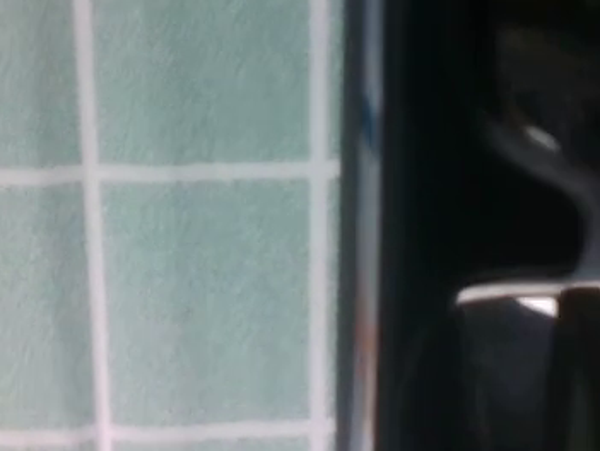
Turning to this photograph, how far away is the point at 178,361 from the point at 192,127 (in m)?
0.043

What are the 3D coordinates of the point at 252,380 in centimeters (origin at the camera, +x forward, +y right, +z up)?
(18.8, -0.9, -2.8)

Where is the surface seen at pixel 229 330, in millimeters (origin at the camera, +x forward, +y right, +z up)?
(186, -13, -19)

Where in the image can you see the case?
(412,93)

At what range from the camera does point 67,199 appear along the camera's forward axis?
0.179m

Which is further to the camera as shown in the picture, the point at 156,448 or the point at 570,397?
the point at 156,448

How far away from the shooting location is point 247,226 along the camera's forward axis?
0.592 feet

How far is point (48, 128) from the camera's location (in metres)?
0.176

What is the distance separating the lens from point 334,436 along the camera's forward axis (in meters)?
0.191

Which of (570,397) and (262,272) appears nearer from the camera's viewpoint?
(570,397)

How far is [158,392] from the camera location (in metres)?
0.189

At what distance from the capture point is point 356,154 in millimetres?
177

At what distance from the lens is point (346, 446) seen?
0.192 meters

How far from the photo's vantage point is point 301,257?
0.596ft

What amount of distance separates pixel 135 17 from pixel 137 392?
68 mm

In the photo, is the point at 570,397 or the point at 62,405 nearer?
the point at 570,397

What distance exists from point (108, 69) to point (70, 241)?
31 mm

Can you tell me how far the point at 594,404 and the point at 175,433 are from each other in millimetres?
113
